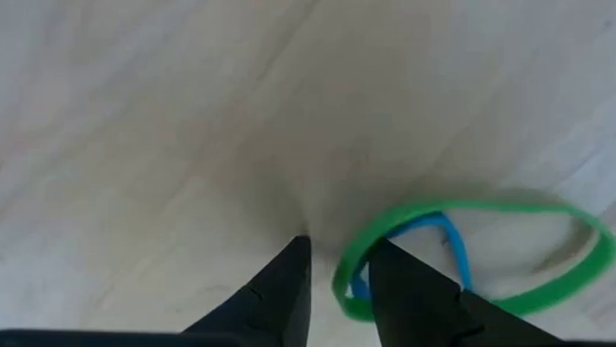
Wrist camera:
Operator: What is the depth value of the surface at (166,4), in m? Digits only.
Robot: 0.085
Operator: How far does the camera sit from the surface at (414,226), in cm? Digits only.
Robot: 10.2
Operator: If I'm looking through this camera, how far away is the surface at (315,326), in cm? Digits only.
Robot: 11.8
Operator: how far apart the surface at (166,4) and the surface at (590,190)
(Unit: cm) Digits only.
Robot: 11.5
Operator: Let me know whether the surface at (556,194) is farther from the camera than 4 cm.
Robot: yes
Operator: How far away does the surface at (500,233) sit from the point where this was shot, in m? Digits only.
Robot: 0.107
